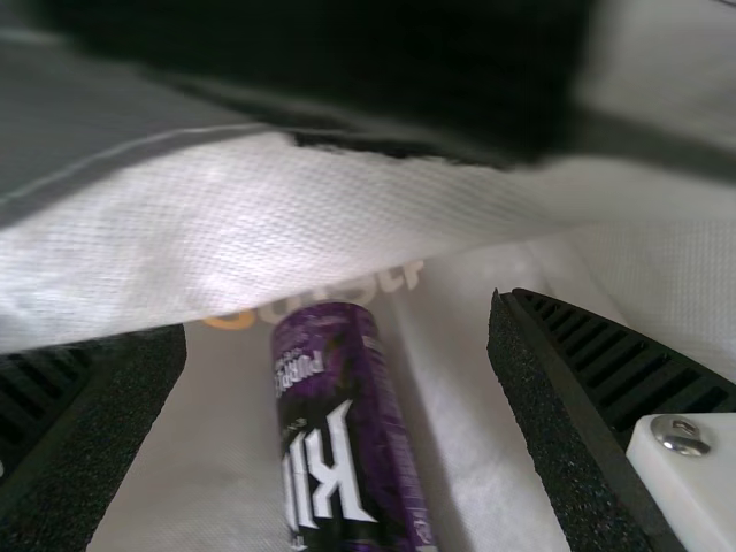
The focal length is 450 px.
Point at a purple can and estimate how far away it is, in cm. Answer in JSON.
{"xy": [351, 483], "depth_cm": 16.5}
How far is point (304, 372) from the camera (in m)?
0.20
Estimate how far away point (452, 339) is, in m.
0.21
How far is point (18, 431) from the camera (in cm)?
6.7
